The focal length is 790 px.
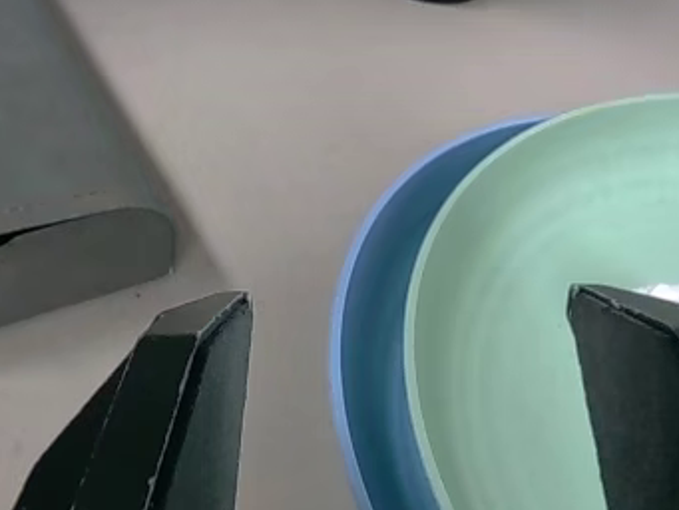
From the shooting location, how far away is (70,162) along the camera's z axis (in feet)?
0.58

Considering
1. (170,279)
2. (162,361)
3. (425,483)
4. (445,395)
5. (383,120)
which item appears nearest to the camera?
(162,361)

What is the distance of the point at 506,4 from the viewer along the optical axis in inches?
12.37

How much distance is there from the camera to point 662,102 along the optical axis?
0.676ft

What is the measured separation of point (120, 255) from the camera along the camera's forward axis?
0.18 meters

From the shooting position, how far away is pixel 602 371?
3.77 inches

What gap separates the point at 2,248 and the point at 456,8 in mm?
208

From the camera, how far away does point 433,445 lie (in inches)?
6.05

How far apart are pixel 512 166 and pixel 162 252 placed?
8.6cm

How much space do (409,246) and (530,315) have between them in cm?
3.8

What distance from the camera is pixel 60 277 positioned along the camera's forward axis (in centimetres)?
17.5

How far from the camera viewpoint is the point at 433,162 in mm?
188

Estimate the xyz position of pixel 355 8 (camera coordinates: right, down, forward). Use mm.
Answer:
(6, -93, 294)

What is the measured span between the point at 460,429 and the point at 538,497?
2.1 centimetres

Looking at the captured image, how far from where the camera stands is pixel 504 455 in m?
0.17

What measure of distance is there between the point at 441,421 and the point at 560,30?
0.674ft

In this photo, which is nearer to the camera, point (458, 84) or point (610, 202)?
point (610, 202)

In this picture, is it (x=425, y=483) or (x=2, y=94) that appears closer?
(x=425, y=483)

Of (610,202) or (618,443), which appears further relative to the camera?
(610,202)

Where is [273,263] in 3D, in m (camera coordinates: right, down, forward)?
(-0.017, 0.002, 0.206)

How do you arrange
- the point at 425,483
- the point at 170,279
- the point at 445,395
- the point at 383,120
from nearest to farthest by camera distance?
the point at 425,483, the point at 445,395, the point at 170,279, the point at 383,120

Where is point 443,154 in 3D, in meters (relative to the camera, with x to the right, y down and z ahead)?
(0.025, -0.024, 0.190)

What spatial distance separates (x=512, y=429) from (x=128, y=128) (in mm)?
136
